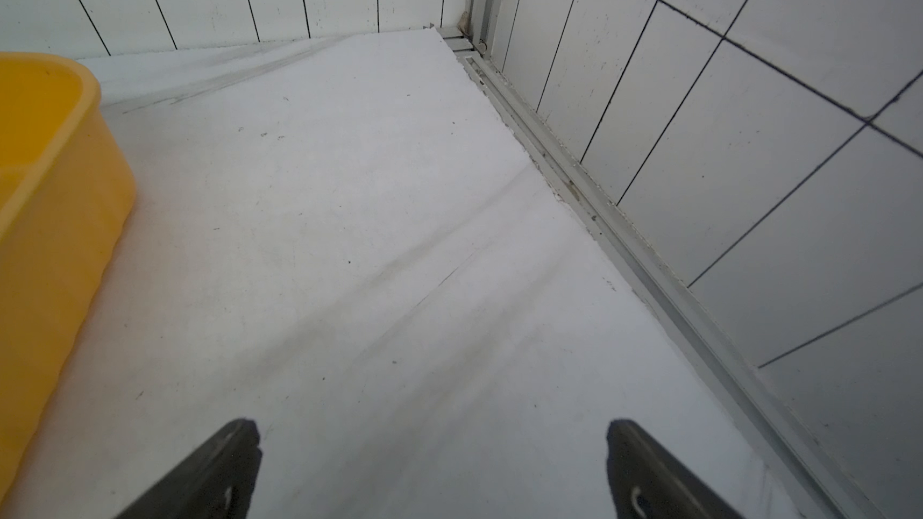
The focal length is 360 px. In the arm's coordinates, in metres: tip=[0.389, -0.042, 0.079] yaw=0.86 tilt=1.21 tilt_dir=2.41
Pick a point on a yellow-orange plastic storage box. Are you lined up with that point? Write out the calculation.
Yellow-orange plastic storage box: pixel (32, 182)
Where the gripper would land if lowered vertically: (423, 491)
Error right in the image ≈ -0.152 m
Error up in the image ≈ 0.076 m
Image right, in the arm's axes = (cos(yaw), sin(yaw)) = (cos(0.86), sin(0.86)) = (0.652, 0.758)
Image up, in the arm's axes = (-sin(yaw), cos(yaw)) = (-0.758, 0.652)
Move = error right · image right + error up · image up = -0.152 · (0.652, 0.758) + 0.076 · (-0.758, 0.652) = (-0.157, -0.066) m
New position = tip + move = (0.389, -0.042) + (-0.157, -0.066) = (0.232, -0.108) m
Length of the move = √((-0.157)² + (-0.066)²) = 0.170 m
Lined up (within 0.02 m)? 0.170 ≥ 0.02, so no
